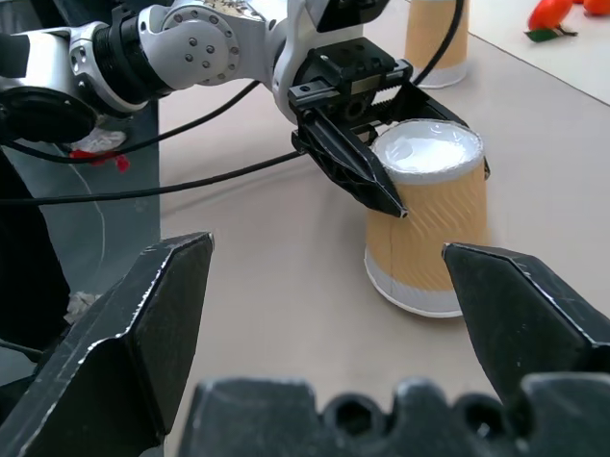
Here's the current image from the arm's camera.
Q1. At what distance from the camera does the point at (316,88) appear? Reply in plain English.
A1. It's 215 millimeters away.

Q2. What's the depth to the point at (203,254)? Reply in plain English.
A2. About 92 millimeters.

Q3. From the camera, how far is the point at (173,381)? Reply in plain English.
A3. Roughly 70 millimeters from the viewpoint.

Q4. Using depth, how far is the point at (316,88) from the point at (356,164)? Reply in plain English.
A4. Around 54 millimeters.

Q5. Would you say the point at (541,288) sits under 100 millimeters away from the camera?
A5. yes

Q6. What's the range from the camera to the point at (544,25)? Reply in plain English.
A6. Its depth is about 422 millimeters.

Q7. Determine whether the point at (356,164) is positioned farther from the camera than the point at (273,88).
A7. no

